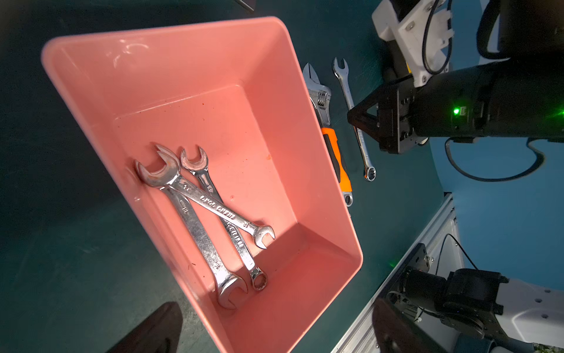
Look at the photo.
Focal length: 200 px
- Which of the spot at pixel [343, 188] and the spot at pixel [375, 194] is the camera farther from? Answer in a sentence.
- Of the spot at pixel [343, 188] and the spot at pixel [375, 194], the one with the larger depth is the spot at pixel [375, 194].
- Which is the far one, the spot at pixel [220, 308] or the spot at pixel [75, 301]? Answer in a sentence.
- For the spot at pixel [220, 308] versus the spot at pixel [75, 301], the deeper object is the spot at pixel [220, 308].
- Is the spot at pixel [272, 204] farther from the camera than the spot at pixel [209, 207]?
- yes
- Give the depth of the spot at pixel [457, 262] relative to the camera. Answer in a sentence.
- From the viewpoint of this photo, the spot at pixel [457, 262] is 23 inches away.
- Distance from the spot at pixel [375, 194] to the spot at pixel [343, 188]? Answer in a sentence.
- The straight-line distance between the spot at pixel [343, 188] and the spot at pixel [375, 194] is 4 inches.
